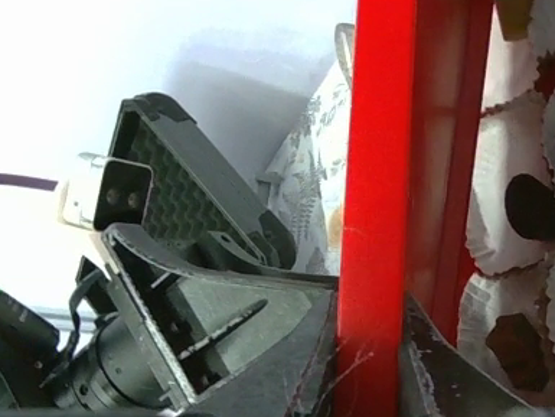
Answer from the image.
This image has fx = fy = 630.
What's nearer the camera in this picture, the point at x=273, y=228 or the point at x=299, y=147?

the point at x=273, y=228

how far apart the point at x=175, y=94 and the point at x=273, y=228

approx. 21.2 centimetres

Say which is nearer to the lens: the point at x=539, y=244 or the point at x=175, y=94.

the point at x=539, y=244

I'd like to know how much farther the point at x=32, y=153 is than the point at x=395, y=413 from where the camera is.

approx. 64.0 centimetres

